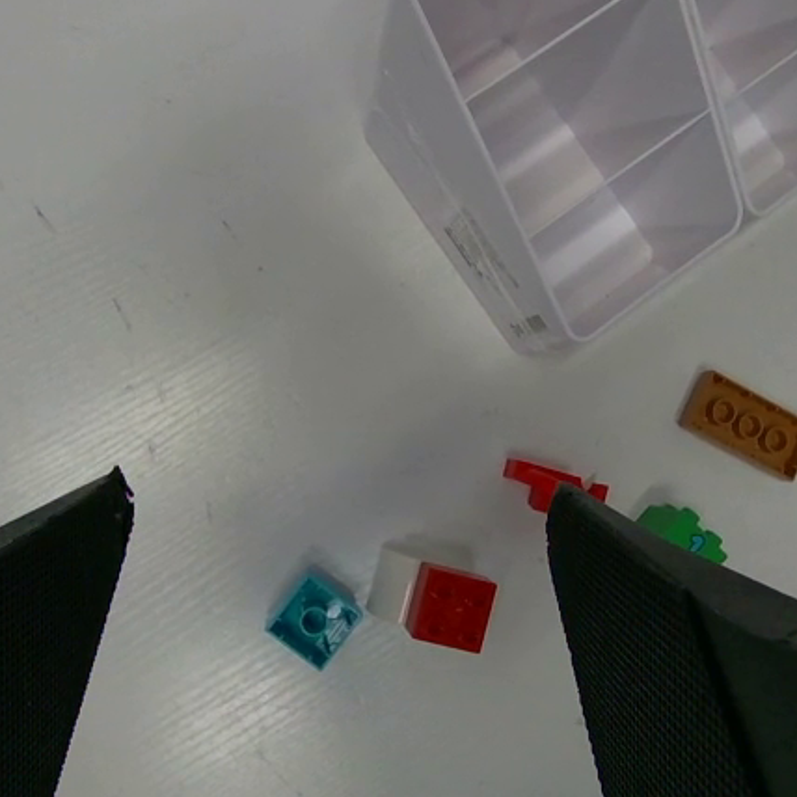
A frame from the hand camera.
**Question:** Is the red lego near (449, 611) too wide to go between the gripper's fingers at their full opening of 0.064 metres? Format: JSON
**Answer:** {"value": false}

**Question:** Which way does the white six-compartment plastic tray near (585, 114) have to go in the picture to reach the red lego near (449, 611)? Up or down? Format: JSON
**Answer:** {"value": "down"}

**Question:** To land on the green lego near (669, 514), should the white six-compartment plastic tray near (585, 114) move up or down on screen? Format: JSON
**Answer:** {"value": "down"}

**Question:** right or left: where does the red lego near (449, 611) have to go to get to the white six-compartment plastic tray near (585, 114)? Format: JSON
**Answer:** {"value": "right"}

**Question:** In the photo, is the green lego near (669, 514) further right or further left than the red lego near (449, 611)? Format: JSON
**Answer:** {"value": "right"}

